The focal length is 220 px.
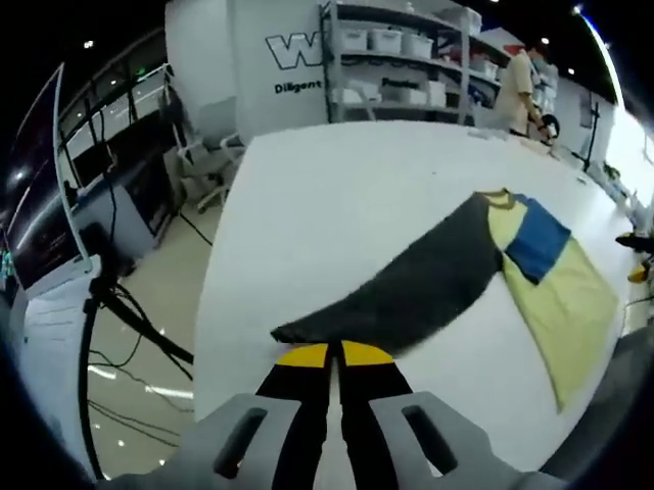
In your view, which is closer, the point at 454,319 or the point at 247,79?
the point at 454,319

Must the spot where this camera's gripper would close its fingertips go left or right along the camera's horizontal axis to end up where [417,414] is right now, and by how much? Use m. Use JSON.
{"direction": "right", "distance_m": 0.028}

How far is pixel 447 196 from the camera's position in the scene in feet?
1.27

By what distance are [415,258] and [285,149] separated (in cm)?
56.1

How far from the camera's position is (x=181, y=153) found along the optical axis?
1.50 m

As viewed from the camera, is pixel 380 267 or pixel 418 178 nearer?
pixel 380 267

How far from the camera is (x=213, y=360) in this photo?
190mm

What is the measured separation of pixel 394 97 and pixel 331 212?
8.953 feet

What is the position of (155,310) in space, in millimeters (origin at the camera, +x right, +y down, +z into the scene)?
(-1191, 449, 1061)

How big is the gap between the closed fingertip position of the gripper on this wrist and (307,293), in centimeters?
13.3

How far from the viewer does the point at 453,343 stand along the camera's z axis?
189 millimetres

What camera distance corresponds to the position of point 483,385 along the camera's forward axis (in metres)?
0.15

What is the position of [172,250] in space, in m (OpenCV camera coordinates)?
(-1.334, 0.050, 1.461)

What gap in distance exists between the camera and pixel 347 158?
0.54m

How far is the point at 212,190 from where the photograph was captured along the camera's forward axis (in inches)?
72.11

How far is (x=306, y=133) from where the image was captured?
778 mm

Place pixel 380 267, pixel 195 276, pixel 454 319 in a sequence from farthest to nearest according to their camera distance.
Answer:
pixel 195 276 > pixel 380 267 > pixel 454 319

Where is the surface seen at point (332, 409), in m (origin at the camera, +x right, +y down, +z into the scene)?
(0.001, 0.150, 0.156)

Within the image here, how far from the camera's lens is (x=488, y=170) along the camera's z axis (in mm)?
493

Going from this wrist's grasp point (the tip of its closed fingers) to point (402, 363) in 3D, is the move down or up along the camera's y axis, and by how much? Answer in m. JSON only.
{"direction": "down", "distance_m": 0.067}

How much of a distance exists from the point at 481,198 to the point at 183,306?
1527 millimetres

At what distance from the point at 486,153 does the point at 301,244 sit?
768 mm

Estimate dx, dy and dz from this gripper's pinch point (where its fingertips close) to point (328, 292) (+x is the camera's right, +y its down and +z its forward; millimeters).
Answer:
(-1, 6, 129)

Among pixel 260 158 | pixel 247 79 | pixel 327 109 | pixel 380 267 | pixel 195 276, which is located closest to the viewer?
pixel 380 267

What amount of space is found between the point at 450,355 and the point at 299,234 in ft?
0.87

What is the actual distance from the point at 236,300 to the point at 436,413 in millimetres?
257

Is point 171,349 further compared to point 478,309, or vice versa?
point 171,349
